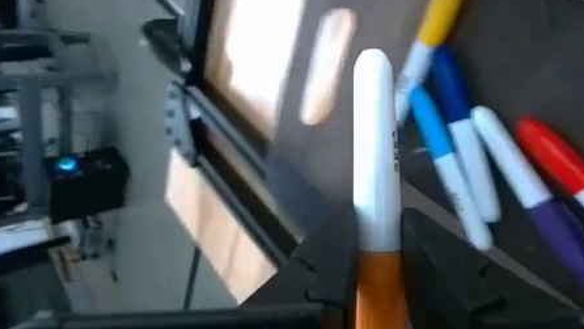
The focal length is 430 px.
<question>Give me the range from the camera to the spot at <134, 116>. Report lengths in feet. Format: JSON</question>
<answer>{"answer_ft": 9.3}</answer>
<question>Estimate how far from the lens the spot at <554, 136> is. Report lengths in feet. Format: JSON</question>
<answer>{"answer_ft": 0.6}</answer>
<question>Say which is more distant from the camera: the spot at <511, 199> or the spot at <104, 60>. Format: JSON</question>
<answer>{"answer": "spot at <104, 60>"}</answer>
